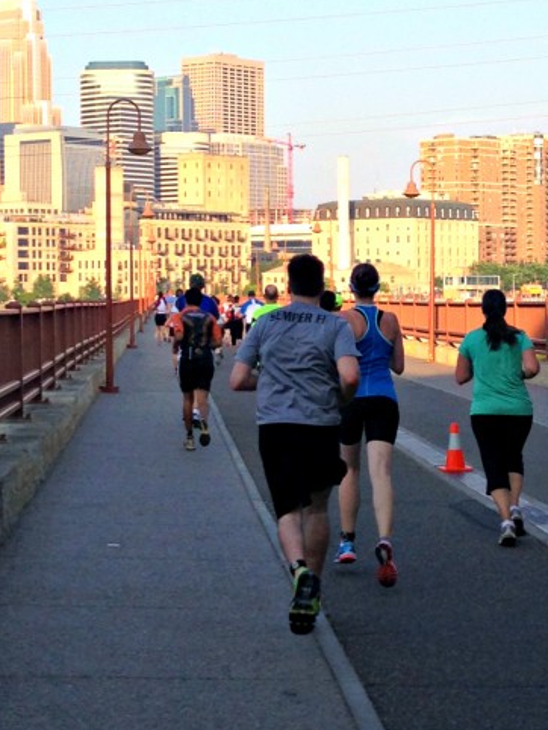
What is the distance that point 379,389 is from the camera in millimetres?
11797

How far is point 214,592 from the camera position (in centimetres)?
1059

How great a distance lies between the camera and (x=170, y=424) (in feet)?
82.8

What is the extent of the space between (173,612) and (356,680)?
2015mm

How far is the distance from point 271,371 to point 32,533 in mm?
4216

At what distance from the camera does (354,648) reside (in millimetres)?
8997

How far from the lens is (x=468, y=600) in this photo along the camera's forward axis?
10.4 m

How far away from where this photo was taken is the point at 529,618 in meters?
9.74

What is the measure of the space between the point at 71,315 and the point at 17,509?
20205mm

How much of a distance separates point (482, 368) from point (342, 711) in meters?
5.16

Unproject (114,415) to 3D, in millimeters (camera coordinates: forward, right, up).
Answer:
(27540, -2309, -731)

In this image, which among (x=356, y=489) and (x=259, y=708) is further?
(x=356, y=489)

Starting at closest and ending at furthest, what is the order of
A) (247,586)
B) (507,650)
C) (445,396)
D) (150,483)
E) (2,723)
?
(2,723) → (507,650) → (247,586) → (150,483) → (445,396)

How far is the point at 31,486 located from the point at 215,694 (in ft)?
23.1

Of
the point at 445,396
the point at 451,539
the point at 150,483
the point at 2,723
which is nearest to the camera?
the point at 2,723

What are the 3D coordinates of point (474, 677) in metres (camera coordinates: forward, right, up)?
(8.24, 0.87, -1.36)

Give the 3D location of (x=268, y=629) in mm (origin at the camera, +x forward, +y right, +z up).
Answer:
(9445, -24, -1310)

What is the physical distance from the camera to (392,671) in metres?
8.42

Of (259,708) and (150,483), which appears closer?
(259,708)

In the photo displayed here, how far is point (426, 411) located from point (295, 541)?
1865 centimetres

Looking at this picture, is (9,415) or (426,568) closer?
(426,568)

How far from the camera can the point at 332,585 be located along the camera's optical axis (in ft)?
36.3

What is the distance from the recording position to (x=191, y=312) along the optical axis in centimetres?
2078
